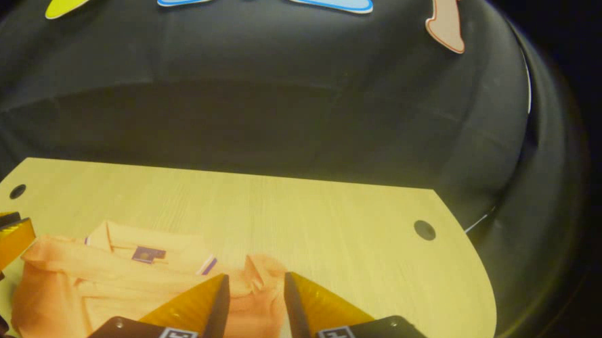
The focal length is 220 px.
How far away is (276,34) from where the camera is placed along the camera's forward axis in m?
0.275

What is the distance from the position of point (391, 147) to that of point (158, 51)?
47.7cm

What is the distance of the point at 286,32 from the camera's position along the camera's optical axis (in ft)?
0.905

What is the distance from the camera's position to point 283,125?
0.362 metres

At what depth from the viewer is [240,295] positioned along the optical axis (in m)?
0.176

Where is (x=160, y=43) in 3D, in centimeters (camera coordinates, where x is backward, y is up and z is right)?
(-23.8, 24.1, -20.6)

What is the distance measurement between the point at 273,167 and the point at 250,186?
67 mm

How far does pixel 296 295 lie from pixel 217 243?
167 millimetres

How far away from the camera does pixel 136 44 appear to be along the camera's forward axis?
22.3 cm

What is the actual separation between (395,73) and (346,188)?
0.268m

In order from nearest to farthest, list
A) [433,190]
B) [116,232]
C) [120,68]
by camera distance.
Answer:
[116,232] < [120,68] < [433,190]

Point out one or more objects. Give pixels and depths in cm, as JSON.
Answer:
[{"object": "orange shirt", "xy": [107, 286], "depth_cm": 12.5}, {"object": "light wooden table", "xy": [309, 232], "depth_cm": 29.0}]

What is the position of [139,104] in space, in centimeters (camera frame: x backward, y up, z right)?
(-28.1, 13.6, -26.9)

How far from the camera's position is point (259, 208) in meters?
0.313

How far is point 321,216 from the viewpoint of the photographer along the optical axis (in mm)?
325

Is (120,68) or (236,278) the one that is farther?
(120,68)

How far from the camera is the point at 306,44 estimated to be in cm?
29.2

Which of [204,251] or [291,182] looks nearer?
[204,251]
